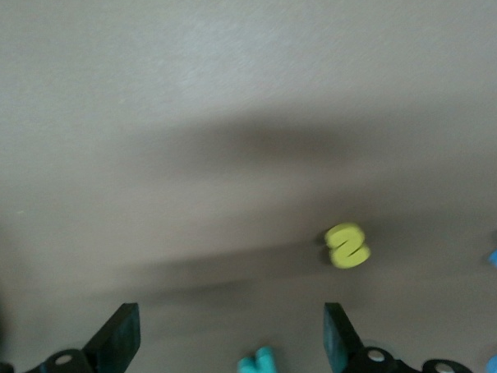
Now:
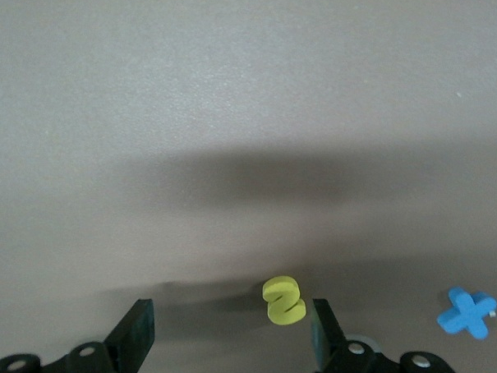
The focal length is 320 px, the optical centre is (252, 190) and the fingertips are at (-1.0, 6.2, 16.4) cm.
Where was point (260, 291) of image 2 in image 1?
[323, 239]
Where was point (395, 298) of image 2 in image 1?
[451, 239]
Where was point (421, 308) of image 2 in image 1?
[476, 246]
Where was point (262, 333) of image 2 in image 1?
[325, 279]
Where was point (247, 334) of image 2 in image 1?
[312, 280]
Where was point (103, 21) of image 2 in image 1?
out of view
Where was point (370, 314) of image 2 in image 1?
[428, 254]
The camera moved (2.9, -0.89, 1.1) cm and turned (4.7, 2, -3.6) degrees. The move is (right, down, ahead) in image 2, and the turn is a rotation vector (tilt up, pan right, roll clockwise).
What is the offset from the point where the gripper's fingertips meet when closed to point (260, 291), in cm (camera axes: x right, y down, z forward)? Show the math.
Match in image 1: (323, 239)
Lens distortion: small
Corrected for the turn = (323, 239) rotated by (-4.7, -2, 3.6) degrees = (308, 270)
Shift in x = 308 - 260 = 48 px
Pixels from centre = 308 - 252 = 56 px
Depth = (focal length * move right - pixels from centre * move ahead) / shift = (320 * 2.9 - 56 * 1.1) / 48 = (928 - 61.6) / 48 = 866.4 / 48 = 18.1 cm
Right of the camera = (x - centre x) * depth / focal length = (260 - 252) * 18.1 / 320 = 0.5 cm
Down from the camera = (y - centre y) * depth / focal length = (291 - 190) * 18.1 / 320 = 5.7 cm
Offset = (right, down, depth) - fingertips = (0.5, 5.7, 18.1) - (-1.0, 6.2, 16.4) = (1.5, -0.5, 1.7) cm
Between the fingers? no
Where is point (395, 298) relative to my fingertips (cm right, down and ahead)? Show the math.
Match in image 1: (451, 239)
Lens distortion: small
Corrected for the turn = (451, 239) rotated by (-4.7, -2, 3.6) degrees = (435, 277)
Shift in x = 435 - 395 = 40 px
Pixels from centre = 435 - 252 = 183 px
Depth = (focal length * move right - pixels from centre * move ahead) / shift = (320 * 2.9 - 183 * 1.1) / 40 = (928 - 201.3) / 40 = 726.7 / 40 = 18.2 cm
Right of the camera = (x - centre x) * depth / focal length = (395 - 252) * 18.2 / 320 = 8.1 cm
Down from the camera = (y - centre y) * depth / focal length = (298 - 190) * 18.2 / 320 = 6.1 cm
Offset = (right, down, depth) - fingertips = (8.1, 6.1, 18.2) - (-1.0, 6.2, 16.4) = (9.1, -0.1, 1.8) cm
Between the fingers? no
